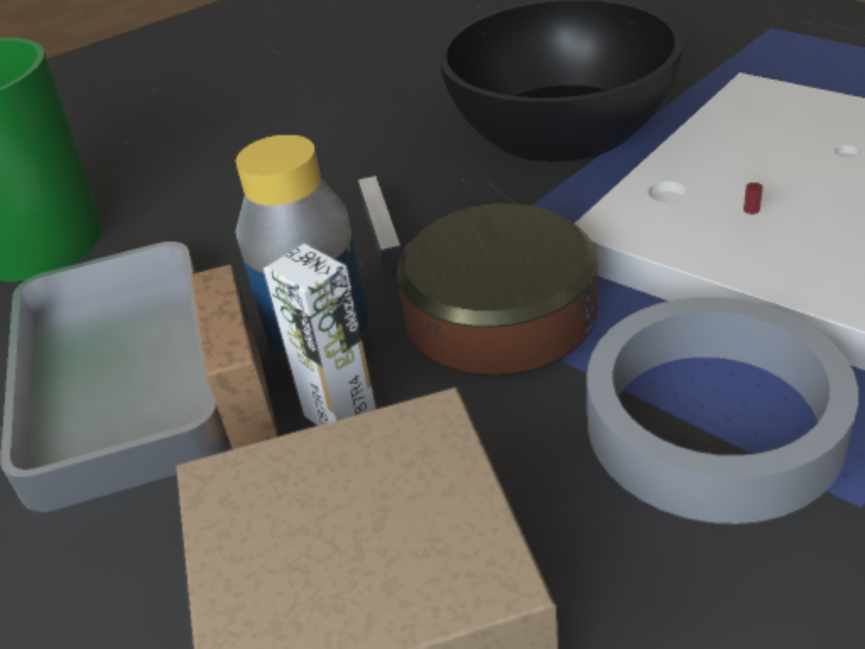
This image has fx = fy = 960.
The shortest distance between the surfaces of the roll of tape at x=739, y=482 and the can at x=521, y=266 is 1.7 centimeters.
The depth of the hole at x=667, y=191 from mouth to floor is 0.5 centimeters.
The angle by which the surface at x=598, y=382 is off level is 0 degrees.
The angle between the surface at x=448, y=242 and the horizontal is 0 degrees.
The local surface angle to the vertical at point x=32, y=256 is 3 degrees.
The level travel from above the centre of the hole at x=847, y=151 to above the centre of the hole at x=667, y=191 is 9.3 centimeters.
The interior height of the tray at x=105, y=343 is 1.7 centimeters.
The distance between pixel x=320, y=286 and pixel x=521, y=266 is 9.8 centimeters.
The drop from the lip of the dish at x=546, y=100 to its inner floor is 4.5 centimeters.
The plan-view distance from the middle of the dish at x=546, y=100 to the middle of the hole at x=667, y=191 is 11.8 centimeters.
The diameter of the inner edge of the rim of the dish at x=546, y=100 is 12.4 centimeters.
